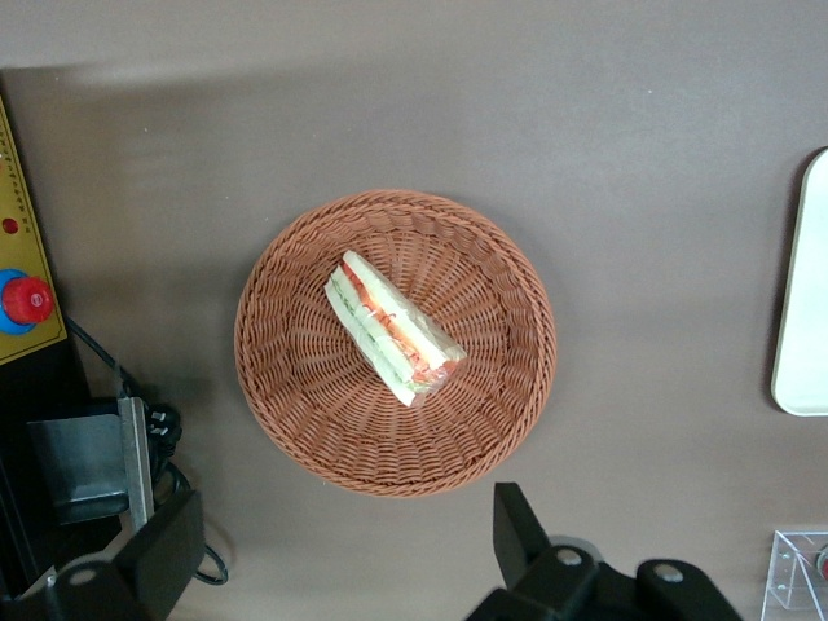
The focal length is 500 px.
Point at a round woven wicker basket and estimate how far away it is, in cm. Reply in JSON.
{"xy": [315, 395], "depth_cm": 51.1}
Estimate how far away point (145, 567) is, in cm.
10.8
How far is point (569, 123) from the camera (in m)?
0.456
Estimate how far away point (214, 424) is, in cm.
53.6
